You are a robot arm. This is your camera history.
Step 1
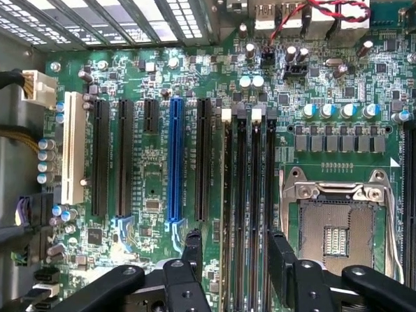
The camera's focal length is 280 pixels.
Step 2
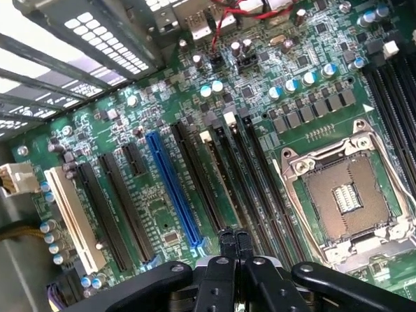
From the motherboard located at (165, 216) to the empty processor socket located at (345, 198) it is 137 mm.
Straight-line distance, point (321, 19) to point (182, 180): 157 mm.
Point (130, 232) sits 208 mm from the camera.
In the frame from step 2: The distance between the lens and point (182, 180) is 213 mm.
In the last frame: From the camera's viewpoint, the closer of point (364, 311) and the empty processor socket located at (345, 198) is point (364, 311).
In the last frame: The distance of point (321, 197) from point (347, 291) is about 121 mm.
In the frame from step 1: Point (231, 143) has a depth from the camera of 200 mm.
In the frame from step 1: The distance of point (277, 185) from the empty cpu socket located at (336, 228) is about 50 mm.
